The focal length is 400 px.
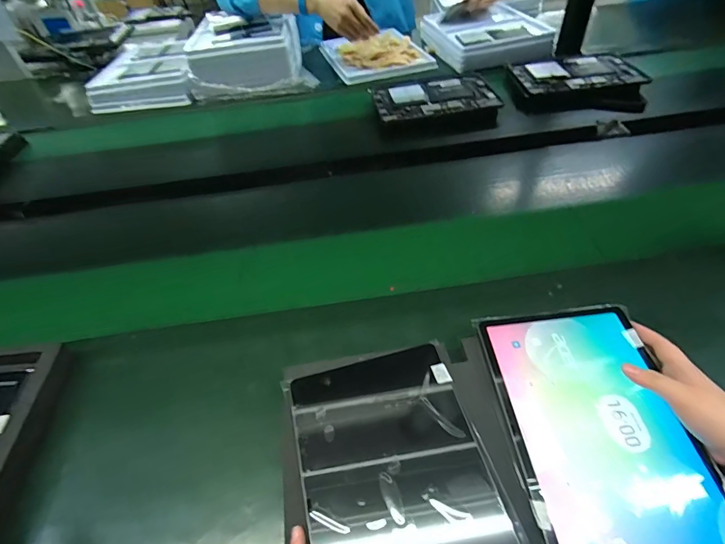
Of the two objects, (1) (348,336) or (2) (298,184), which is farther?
(2) (298,184)

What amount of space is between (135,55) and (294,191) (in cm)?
72.7

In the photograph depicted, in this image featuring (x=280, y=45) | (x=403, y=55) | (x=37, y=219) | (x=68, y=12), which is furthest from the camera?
(x=68, y=12)

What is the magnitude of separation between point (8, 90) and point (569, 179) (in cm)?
157.4

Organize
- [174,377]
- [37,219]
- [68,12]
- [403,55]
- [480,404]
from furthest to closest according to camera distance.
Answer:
[68,12] → [403,55] → [37,219] → [174,377] → [480,404]

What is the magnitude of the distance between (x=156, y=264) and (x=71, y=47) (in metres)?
1.007

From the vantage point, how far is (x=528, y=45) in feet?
3.017

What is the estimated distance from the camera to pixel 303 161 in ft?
3.474

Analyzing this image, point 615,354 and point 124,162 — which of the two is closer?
point 615,354

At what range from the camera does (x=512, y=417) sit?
0.387 metres

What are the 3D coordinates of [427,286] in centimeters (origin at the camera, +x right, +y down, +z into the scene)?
(13.4, 3.0, 81.6)

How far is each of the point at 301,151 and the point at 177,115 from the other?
32.3cm

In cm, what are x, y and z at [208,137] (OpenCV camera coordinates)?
(-40.7, -35.4, 104.5)

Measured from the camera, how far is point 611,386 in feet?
1.329

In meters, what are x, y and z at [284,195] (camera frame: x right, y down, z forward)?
(-0.162, -0.158, 0.819)

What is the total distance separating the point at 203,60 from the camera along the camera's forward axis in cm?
92.0

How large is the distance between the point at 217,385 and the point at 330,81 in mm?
1009

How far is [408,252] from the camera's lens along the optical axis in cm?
81.8

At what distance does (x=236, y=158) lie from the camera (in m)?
1.074

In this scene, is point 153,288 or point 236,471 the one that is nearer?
point 236,471

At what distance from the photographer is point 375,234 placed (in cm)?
83.1

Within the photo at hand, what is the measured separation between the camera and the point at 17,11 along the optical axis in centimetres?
128.0
